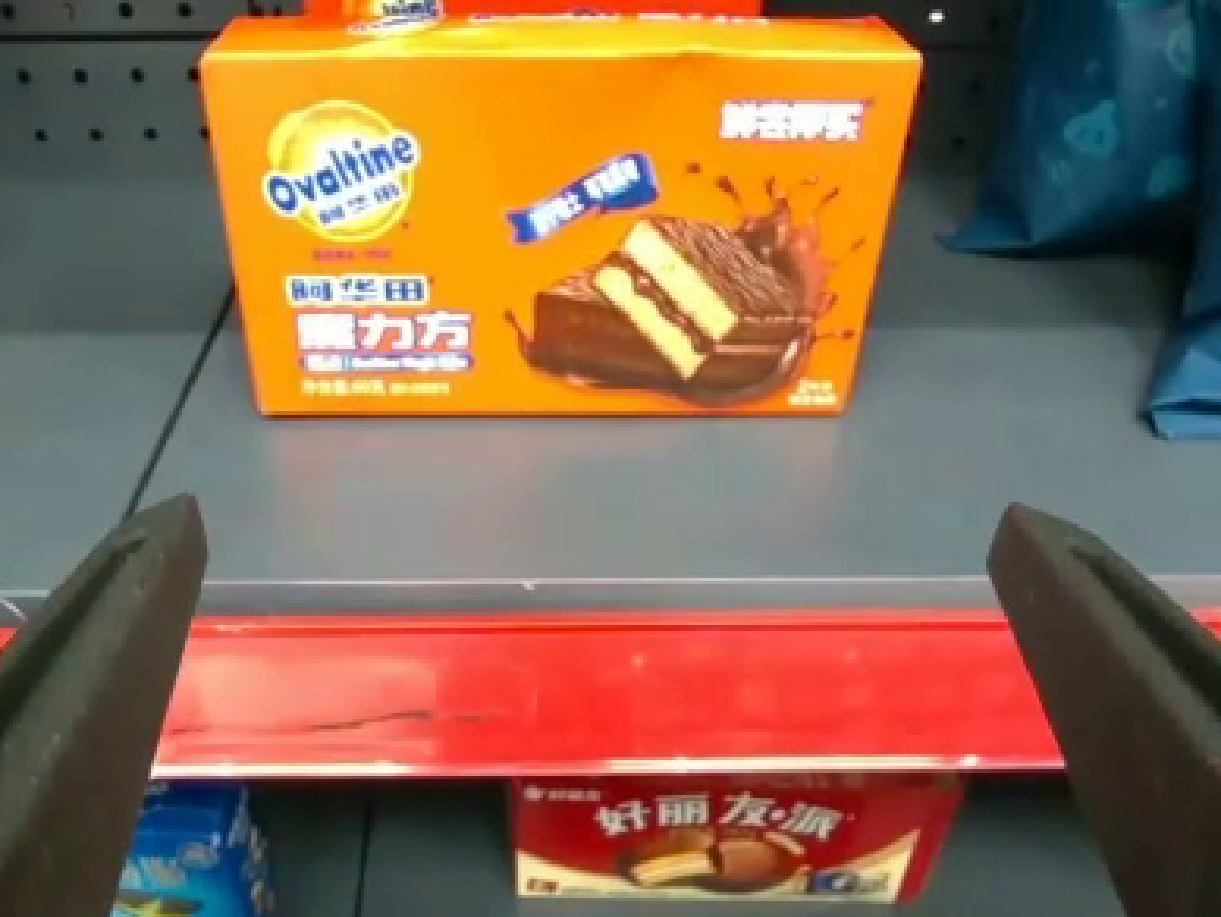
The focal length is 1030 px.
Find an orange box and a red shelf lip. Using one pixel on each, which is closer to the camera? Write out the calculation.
Orange box: pixel (560, 202), depth ≈ 27.8 cm
Red shelf lip: pixel (560, 692), depth ≈ 25.2 cm
Comparison: 25.2 < 27.8
Answer: red shelf lip
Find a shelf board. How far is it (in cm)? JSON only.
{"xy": [1021, 893], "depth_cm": 65.3}
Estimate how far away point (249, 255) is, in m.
0.278
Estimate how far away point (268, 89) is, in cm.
25.1
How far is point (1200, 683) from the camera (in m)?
0.094
